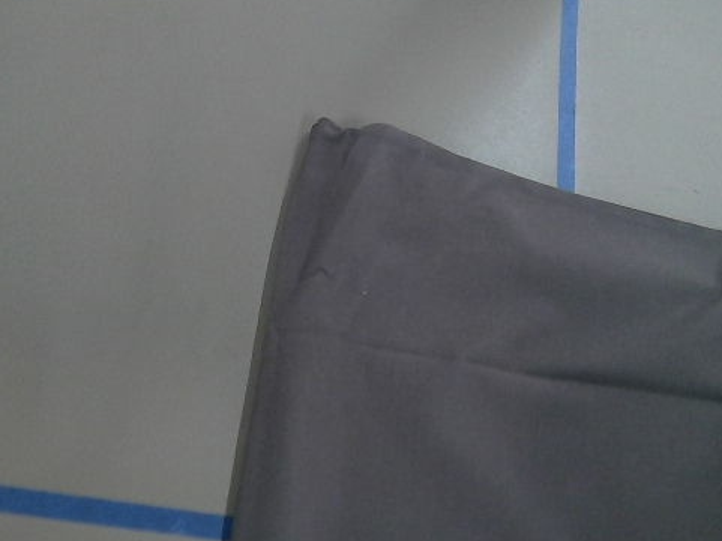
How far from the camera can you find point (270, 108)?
1.145 ft

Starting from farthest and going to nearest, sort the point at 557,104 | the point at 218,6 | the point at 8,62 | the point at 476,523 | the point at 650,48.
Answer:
the point at 650,48
the point at 557,104
the point at 218,6
the point at 8,62
the point at 476,523

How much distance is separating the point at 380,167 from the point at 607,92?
147 millimetres

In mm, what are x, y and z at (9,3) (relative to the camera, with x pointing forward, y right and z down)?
(336, -169, -128)

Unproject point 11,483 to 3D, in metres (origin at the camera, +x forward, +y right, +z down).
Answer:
(0.267, -0.136, 0.083)

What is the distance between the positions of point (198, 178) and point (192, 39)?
7.6 centimetres

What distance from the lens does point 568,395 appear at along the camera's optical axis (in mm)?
331

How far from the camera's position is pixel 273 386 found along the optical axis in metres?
0.300

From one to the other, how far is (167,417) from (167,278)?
0.061 meters

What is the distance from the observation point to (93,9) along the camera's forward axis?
0.346m

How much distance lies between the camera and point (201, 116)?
33.9cm

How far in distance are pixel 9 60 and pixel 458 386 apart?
258 mm

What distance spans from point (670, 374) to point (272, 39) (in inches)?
10.31

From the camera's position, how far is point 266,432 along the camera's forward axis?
293 millimetres

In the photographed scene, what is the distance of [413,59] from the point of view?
0.378 m

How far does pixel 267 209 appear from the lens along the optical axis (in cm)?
33.0

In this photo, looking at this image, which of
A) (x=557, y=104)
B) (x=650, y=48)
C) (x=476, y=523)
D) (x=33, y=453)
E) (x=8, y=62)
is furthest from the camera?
(x=650, y=48)

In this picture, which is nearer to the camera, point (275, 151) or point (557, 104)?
point (275, 151)

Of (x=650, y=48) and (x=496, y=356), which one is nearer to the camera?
(x=496, y=356)

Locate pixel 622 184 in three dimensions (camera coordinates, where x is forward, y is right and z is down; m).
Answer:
(0.381, 0.141, -0.046)

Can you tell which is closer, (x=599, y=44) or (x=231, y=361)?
(x=231, y=361)

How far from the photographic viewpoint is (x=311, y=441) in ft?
0.971

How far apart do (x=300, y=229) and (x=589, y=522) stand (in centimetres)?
18.7
